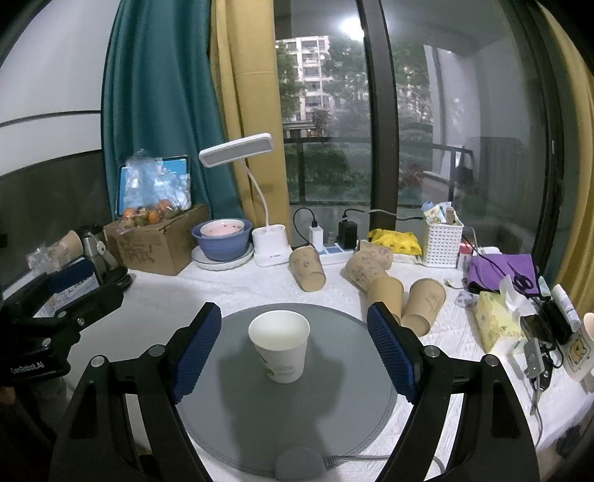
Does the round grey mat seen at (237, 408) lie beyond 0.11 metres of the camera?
yes
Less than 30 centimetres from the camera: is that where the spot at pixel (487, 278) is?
no
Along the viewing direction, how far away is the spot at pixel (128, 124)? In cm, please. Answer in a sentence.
The camera is separated from the spot at pixel (128, 124) by 54 centimetres.
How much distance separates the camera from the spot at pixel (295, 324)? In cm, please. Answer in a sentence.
In this image, the depth of the spot at pixel (295, 324) is roughly 26 centimetres.
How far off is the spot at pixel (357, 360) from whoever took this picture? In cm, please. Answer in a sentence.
Looking through the camera, the spot at pixel (357, 360) is about 29 centimetres away.
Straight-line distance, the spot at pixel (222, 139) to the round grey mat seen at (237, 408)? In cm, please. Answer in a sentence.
In the real scene, the spot at pixel (222, 139) and the round grey mat seen at (237, 408) are separated by 58 centimetres, point to point.
